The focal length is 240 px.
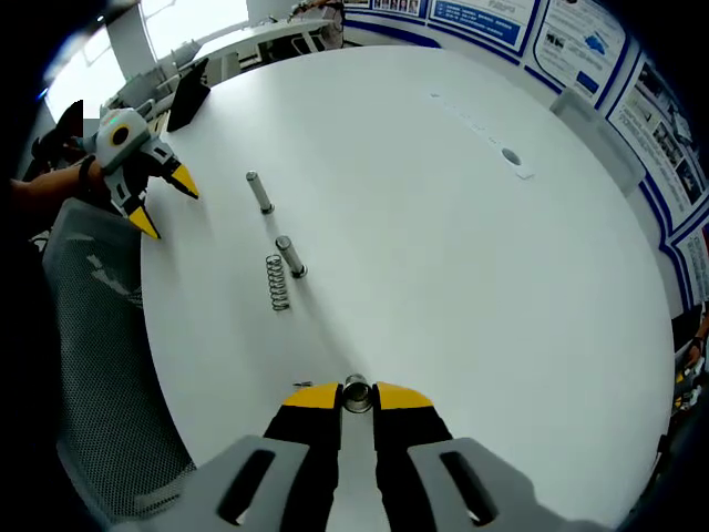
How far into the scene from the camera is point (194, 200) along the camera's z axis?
0.253 meters

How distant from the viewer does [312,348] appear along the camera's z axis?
0.627 ft

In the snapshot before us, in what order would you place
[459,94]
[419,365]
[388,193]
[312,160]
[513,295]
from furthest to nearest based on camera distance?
[459,94] → [312,160] → [388,193] → [513,295] → [419,365]

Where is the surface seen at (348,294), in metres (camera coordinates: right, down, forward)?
(-0.009, 0.019, 0.210)

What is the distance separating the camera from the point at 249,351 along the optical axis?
188 mm

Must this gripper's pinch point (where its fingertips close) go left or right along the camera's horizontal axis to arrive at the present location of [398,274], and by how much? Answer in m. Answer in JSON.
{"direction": "right", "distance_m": 0.033}

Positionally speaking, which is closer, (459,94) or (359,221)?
(359,221)

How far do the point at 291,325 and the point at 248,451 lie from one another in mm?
156

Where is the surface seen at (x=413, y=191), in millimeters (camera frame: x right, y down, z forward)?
(64, -97, 257)

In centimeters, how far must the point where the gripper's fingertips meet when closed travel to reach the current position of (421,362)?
8.2

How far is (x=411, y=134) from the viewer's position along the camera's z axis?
30.1 centimetres

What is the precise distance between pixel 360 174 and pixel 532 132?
0.465 metres

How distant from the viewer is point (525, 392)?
0.173 metres

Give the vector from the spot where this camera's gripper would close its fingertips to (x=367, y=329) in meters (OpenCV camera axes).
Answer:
(0.003, -0.013, 0.073)

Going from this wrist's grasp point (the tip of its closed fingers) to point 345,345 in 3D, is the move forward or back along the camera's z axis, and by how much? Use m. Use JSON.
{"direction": "forward", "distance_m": 0.068}

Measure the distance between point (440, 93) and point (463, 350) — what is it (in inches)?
19.88

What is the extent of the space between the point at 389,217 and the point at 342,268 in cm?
7.6

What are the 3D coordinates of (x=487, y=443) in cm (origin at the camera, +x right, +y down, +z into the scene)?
(12.6, 16.6, 15.6)

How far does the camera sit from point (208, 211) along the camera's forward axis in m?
0.245

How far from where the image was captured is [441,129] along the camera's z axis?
0.314 meters

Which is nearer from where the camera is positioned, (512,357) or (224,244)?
(512,357)

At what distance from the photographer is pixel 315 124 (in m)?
0.308

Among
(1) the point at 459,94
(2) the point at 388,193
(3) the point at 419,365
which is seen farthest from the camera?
(1) the point at 459,94

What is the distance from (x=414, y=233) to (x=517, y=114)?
524mm

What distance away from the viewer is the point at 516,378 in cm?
18.0

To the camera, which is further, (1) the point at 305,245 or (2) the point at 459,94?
(2) the point at 459,94

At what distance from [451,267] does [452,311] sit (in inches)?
1.79
